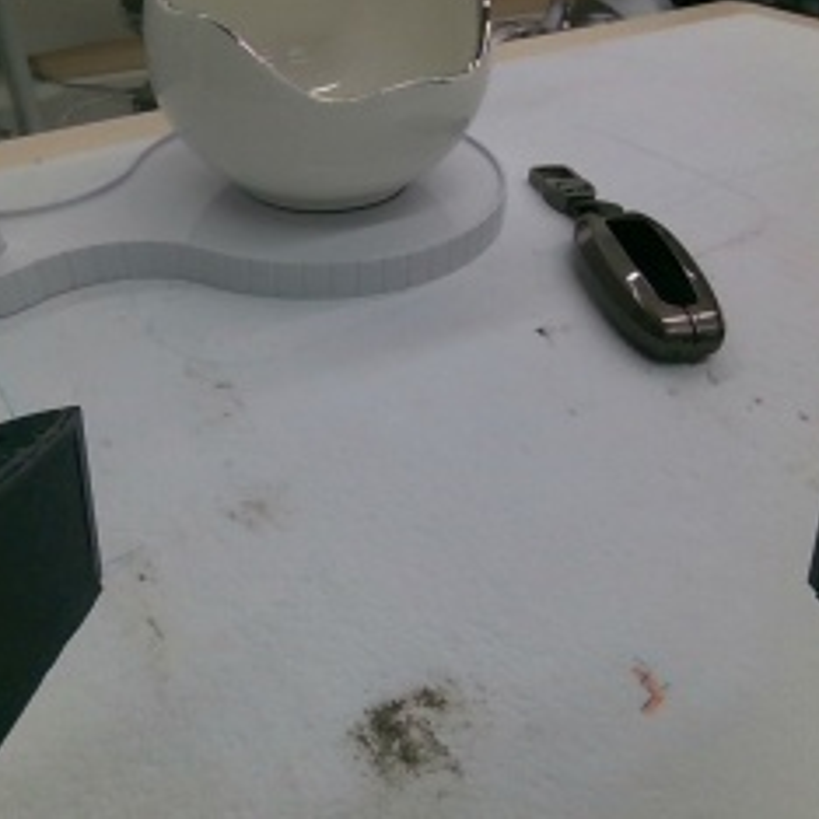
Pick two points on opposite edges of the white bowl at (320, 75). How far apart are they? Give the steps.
Real span: about 12.0 cm
Edge pixels: (159, 94), (481, 94)
Span in pixels = 481 - 159 = 322 px
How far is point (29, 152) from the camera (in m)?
0.421
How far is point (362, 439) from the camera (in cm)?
23.1
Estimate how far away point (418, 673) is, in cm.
17.1
